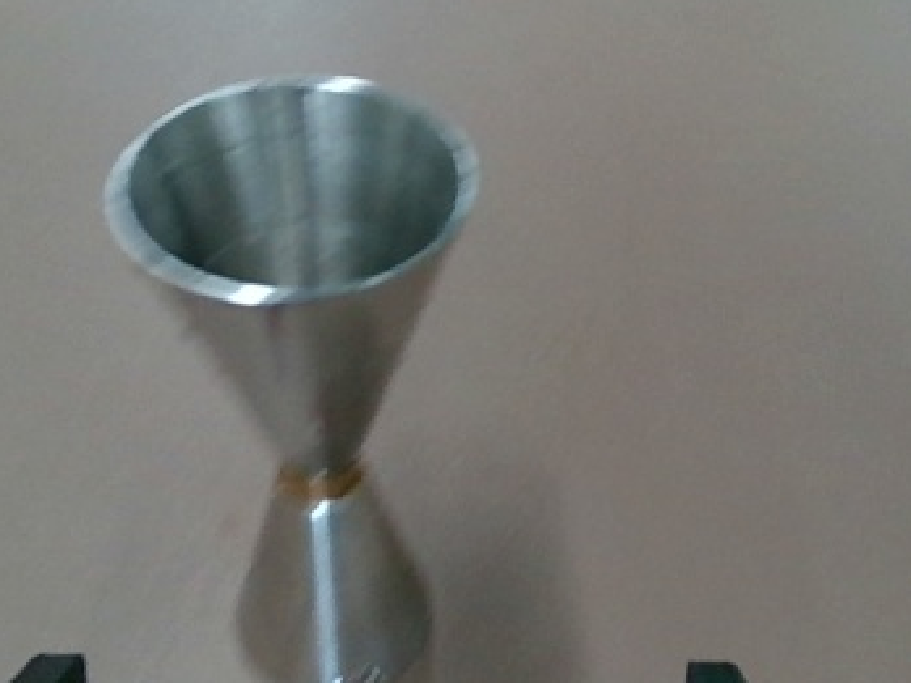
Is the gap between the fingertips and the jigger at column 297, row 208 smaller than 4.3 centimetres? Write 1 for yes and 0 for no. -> 0
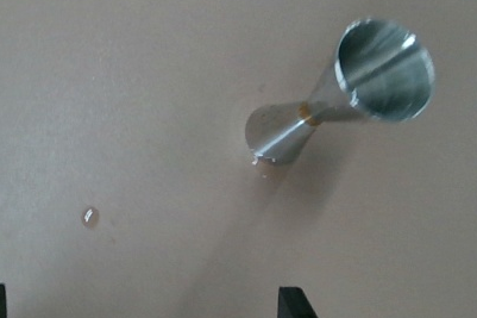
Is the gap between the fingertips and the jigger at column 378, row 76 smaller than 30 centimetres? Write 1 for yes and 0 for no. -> 1
